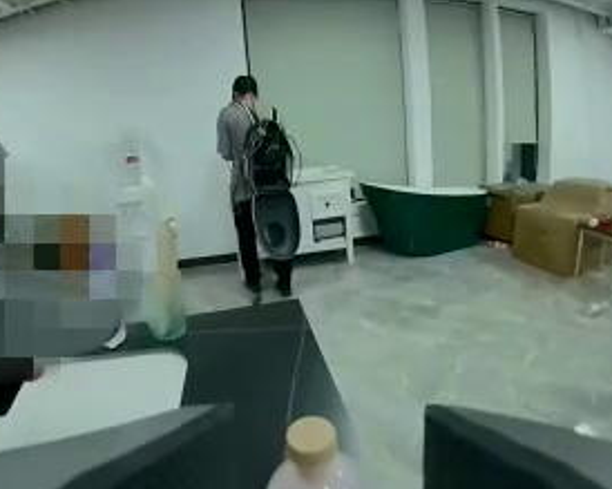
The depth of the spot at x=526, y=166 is 3.296 m.
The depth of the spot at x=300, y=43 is 2.680 m.
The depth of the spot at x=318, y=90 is 2.810 m.
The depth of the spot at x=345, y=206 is 2.549 m.
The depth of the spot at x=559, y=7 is 2.635 m.
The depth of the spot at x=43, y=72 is 2.332 m.
